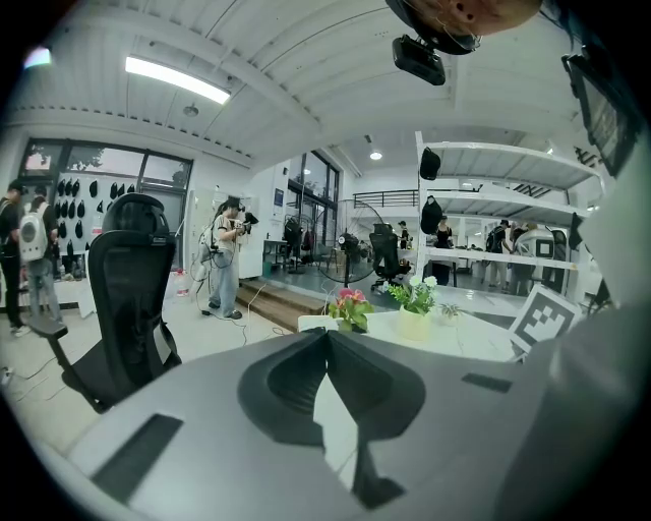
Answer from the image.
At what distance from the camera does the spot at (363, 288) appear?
2533 mm.

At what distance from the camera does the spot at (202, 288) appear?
2126 mm.

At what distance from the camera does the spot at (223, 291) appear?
1769 mm.

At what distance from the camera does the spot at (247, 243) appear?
2649 mm.

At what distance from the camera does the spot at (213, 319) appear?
1654 mm.

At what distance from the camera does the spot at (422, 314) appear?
359 mm.

